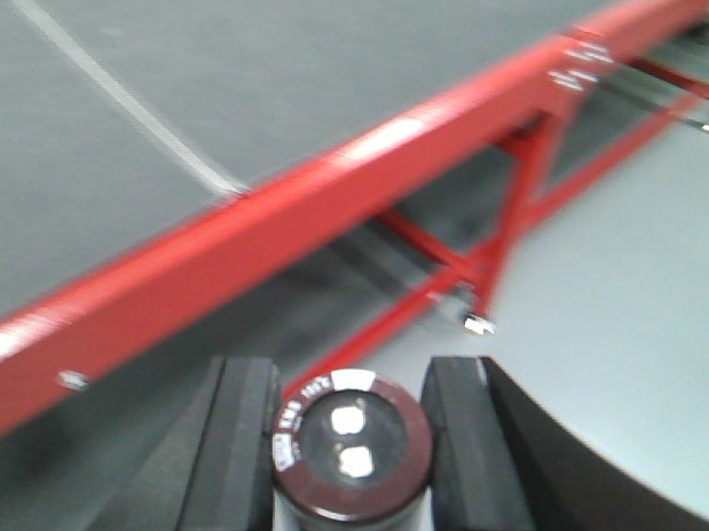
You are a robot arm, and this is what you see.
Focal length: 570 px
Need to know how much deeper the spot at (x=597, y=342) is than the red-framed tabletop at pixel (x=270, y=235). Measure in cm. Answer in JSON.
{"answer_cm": 105.4}
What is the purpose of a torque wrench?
A torque wrench is used to tighten a fastener to a specified torque.
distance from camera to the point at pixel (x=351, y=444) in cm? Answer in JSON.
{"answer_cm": 9.8}
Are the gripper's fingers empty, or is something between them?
A round-topped object is positioned between the two fingers.
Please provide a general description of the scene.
Two dark gripper fingers appear at the bottom of the view, with a round object that has a dark reddish-brown rim and white markings between them. Beyond them is a raised dark grey surface with a bright red frame and red supports, standing above a smooth grey-green floor. The background is somewhat blurred.
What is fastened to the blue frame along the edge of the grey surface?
The frame is red, with metal fasteners on it.
